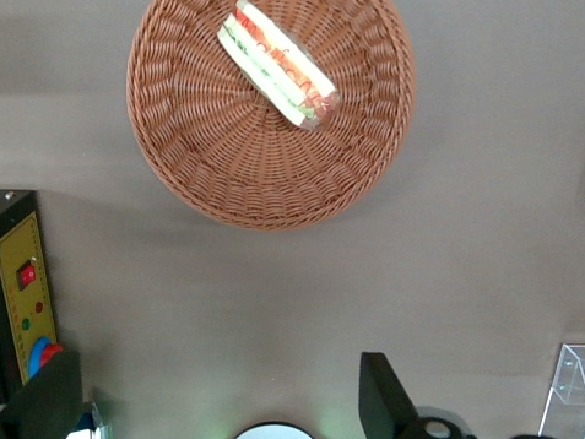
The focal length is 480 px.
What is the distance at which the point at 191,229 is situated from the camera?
58.9cm

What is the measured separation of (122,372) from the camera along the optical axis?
0.663 meters

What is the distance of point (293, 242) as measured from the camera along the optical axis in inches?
23.78

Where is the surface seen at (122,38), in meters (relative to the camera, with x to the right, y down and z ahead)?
(-0.186, -0.197, 0.500)

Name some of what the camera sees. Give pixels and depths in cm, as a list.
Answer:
- basket [185,140]: 53.5 cm
- yellow panel [21,287]: 51.6 cm
- sandwich [279,63]: 42.9 cm

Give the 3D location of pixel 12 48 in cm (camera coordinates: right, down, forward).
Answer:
(-30.8, -18.8, 49.6)

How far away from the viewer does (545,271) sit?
0.640 metres

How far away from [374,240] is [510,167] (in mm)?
183

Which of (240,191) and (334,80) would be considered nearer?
(334,80)

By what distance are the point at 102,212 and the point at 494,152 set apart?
0.479m

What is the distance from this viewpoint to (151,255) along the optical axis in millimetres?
599

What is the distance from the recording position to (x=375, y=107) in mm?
524

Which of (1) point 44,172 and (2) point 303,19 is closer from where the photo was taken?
(2) point 303,19

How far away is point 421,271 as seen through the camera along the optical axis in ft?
2.066

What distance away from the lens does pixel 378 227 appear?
60.3 cm

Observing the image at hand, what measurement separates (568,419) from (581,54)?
520mm

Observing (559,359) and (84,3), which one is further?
(559,359)

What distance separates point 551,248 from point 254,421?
47.3 centimetres
